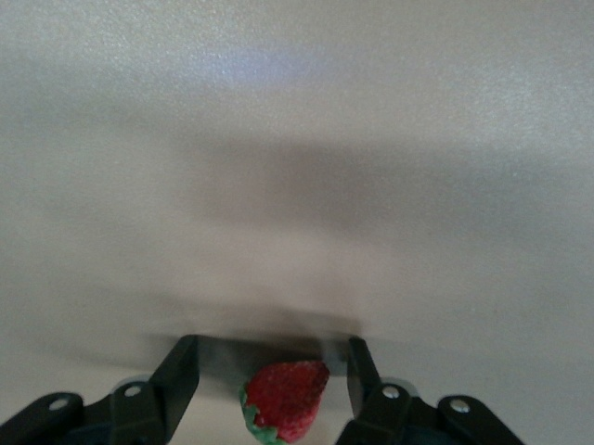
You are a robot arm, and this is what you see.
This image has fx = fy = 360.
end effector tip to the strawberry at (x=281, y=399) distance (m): 0.03
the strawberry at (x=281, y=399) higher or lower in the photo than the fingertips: lower
